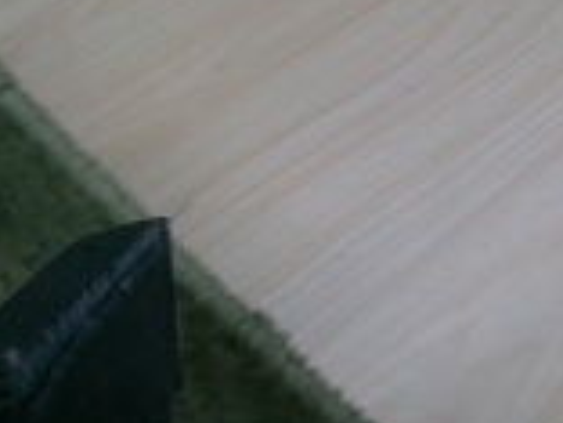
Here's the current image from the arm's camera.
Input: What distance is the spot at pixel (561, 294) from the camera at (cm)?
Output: Close to 27.1 centimetres.
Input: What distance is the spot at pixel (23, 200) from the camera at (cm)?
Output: Close to 23.8 centimetres.
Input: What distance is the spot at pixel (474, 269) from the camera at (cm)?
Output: Close to 28.1 centimetres.
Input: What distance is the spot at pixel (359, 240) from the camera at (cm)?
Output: Close to 29.5 centimetres.
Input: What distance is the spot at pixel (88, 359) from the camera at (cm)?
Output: Close to 7.7 centimetres.
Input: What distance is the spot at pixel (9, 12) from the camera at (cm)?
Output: Close to 39.0 centimetres.
